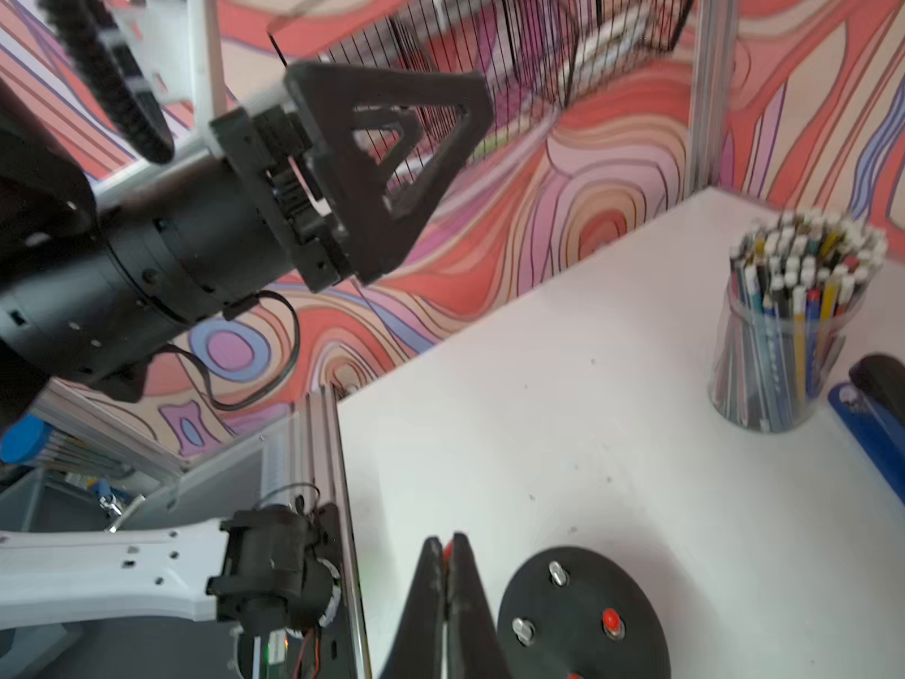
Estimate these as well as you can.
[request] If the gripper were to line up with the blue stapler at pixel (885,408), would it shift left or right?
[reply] Right
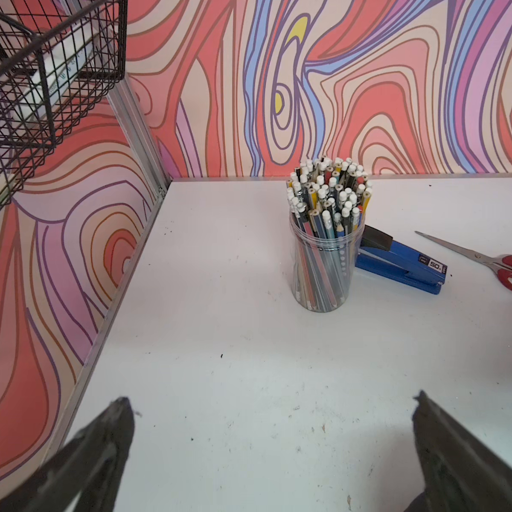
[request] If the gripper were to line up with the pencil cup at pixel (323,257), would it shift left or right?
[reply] Right
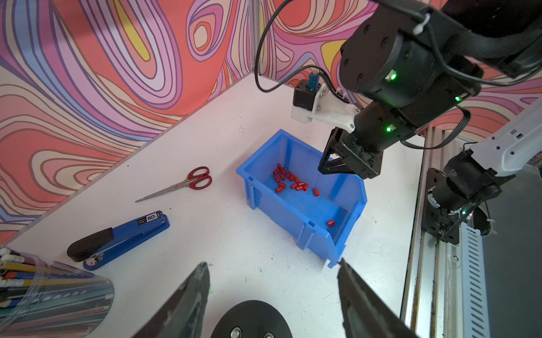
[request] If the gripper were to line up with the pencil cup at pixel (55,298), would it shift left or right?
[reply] Left
